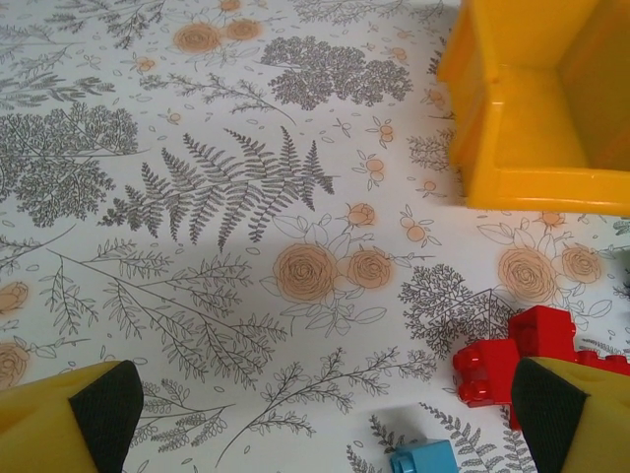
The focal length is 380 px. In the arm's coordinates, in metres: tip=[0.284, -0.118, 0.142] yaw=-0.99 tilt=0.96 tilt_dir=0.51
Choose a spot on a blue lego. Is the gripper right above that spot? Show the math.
Blue lego: pixel (429, 457)
Where the gripper would land: (302, 417)
Offset right in the image ≈ 0.057 m
Offset up in the image ≈ -0.019 m
Image right, in the arm's axes = (cos(yaw), sin(yaw)) = (cos(-0.99), sin(-0.99)) = (0.549, -0.836)
Image up, in the arm's axes = (-sin(yaw), cos(yaw)) = (0.836, 0.549)
Move = offset right · image right + offset up · image up = 0.057 · (0.549, -0.836) + (-0.019) · (0.836, 0.549) = (0.015, -0.058) m
New position = tip + move = (0.284, -0.118) + (0.015, -0.058) = (0.299, -0.176) m
Distance to move = √(0.015² + (-0.058)²) = 0.060 m
Lined up (within 0.02 m)? 0.060 ≥ 0.02, so no
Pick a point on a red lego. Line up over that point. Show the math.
Red lego: pixel (543, 330)
Where the gripper would land: (302, 417)
Offset right in the image ≈ 0.128 m
Offset up in the image ≈ 0.038 m
Image right, in the arm's axes = (cos(yaw), sin(yaw)) = (cos(-0.99), sin(-0.99)) = (0.549, -0.836)
Image up, in the arm's axes = (-sin(yaw), cos(yaw)) = (0.836, 0.549)
Move = offset right · image right + offset up · image up = 0.128 · (0.549, -0.836) + 0.038 · (0.836, 0.549) = (0.102, -0.086) m
New position = tip + move = (0.284, -0.118) + (0.102, -0.086) = (0.386, -0.204) m
Distance to move = √(0.102² + (-0.086)²) = 0.133 m
Lined up to begin with (within 0.02 m)? 0.133 ≥ 0.02, so no
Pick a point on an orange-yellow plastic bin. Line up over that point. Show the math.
Orange-yellow plastic bin: pixel (535, 71)
Where the gripper would land: (302, 417)
Offset right in the image ≈ 0.201 m
Offset up in the image ≈ 0.274 m
Image right, in the arm's axes = (cos(yaw), sin(yaw)) = (cos(-0.99), sin(-0.99)) = (0.549, -0.836)
Image up, in the arm's axes = (-sin(yaw), cos(yaw)) = (0.836, 0.549)
Move = offset right · image right + offset up · image up = 0.201 · (0.549, -0.836) + 0.274 · (0.836, 0.549) = (0.339, -0.018) m
New position = tip + move = (0.284, -0.118) + (0.339, -0.018) = (0.623, -0.136) m
Distance to move = √(0.339² + (-0.018)²) = 0.339 m
Lined up to begin with (within 0.02 m)? 0.339 ≥ 0.02, so no
